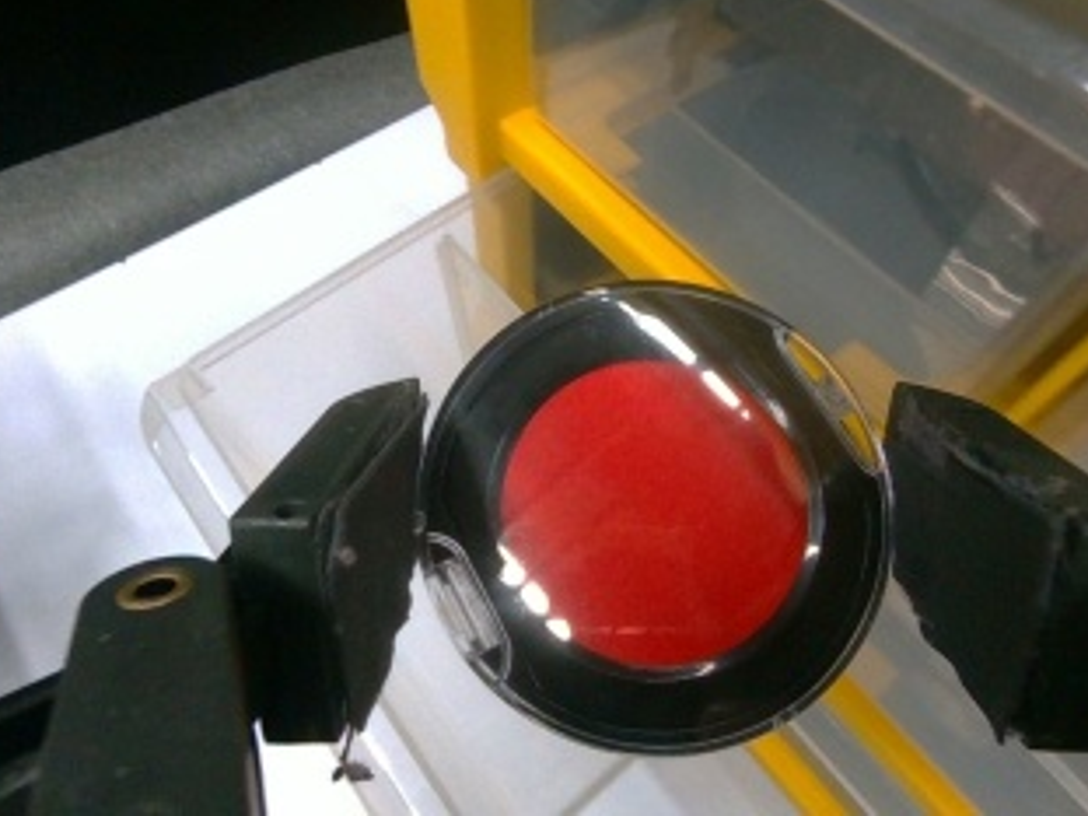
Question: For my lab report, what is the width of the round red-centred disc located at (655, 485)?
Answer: 3.3 centimetres

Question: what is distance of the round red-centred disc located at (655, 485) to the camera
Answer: 8.4 centimetres

